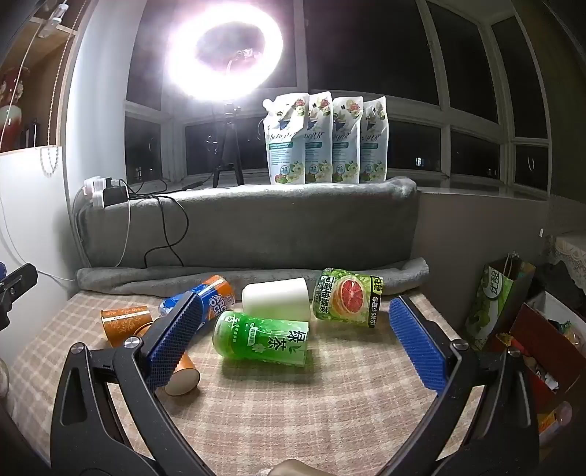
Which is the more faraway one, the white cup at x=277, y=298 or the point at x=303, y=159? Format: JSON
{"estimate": "point at x=303, y=159"}

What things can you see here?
There are orange-brown cups, blue, green, white and grapefruit-printed cylinders, a row of pouches, a lit ring light, some cables and a red box.

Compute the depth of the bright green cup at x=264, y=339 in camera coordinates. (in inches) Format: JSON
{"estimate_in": 9.4}

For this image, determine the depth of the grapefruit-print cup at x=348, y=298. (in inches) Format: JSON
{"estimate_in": 11.5}

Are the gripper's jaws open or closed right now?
Open, with the jaws wide apart

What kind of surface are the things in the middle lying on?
A beige and brown checked cloth

